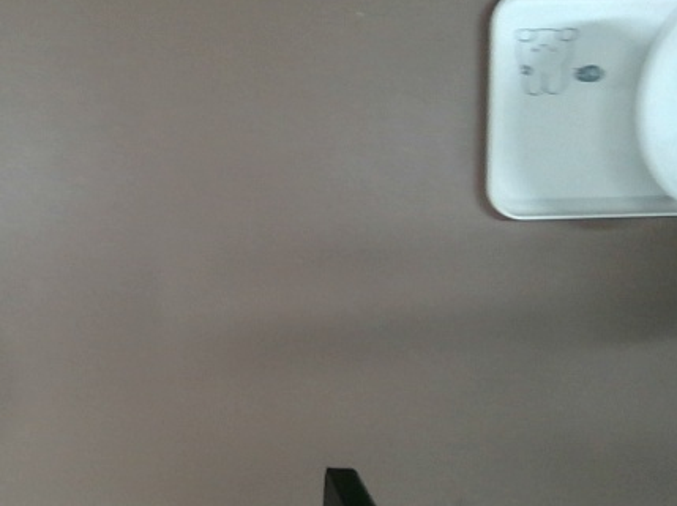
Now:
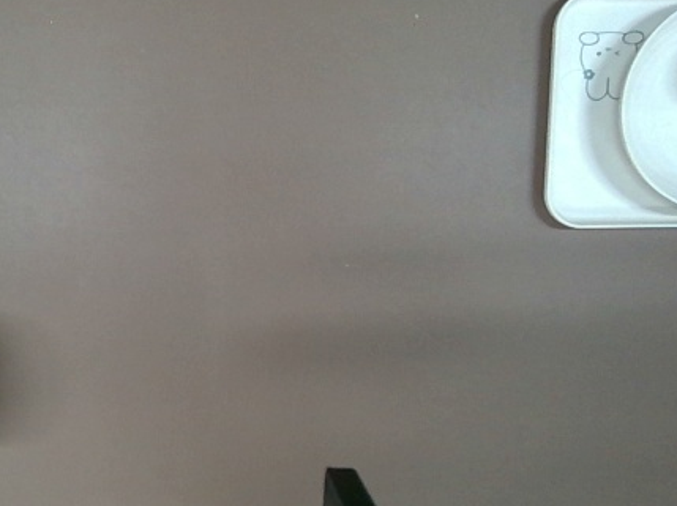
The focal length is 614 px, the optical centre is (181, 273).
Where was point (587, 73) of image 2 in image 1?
[524, 69]
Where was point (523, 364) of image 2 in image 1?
[471, 354]
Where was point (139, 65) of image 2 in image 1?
[87, 65]
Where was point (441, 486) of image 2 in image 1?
[396, 475]
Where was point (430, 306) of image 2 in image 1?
[380, 299]
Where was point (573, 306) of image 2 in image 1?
[518, 296]
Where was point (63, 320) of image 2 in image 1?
[17, 323]
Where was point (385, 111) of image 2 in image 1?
[332, 108]
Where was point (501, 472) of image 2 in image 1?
[453, 459]
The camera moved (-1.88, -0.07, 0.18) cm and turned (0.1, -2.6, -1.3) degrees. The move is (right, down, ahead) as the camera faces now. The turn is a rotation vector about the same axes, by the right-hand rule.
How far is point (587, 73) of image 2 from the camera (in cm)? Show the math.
In image 1: (524, 69)
Lens distortion: small
Corrected for the turn = (524, 69) rotated by (-0.1, 2.6, 1.3) degrees = (566, 73)
Disparity in x = 566 - 587 = -21 px
Pixels from centre = 566 - 181 = 385 px
Depth = (focal length * move right - pixels from centre * move ahead) / disparity = (614 * (-1.88) - 385 * 0.18) / (-21) = (-1154.32 - 69.3) / (-21) = -1223.62 / (-21) = 58.3 cm
